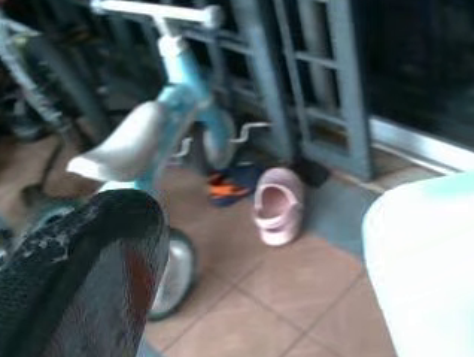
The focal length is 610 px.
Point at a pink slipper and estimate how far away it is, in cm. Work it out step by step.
Location: (277, 200)
Opposite edges: (255, 206), (303, 206)
Size in pixels = 303 - 255 = 48 px
Physical size ≈ 9.7 cm
Depth = focal length × physical size / size in pixels = 610 × 9.7 / 48 = 123.3 cm
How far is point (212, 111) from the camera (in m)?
1.268
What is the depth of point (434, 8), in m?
1.104
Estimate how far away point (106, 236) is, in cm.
7.8
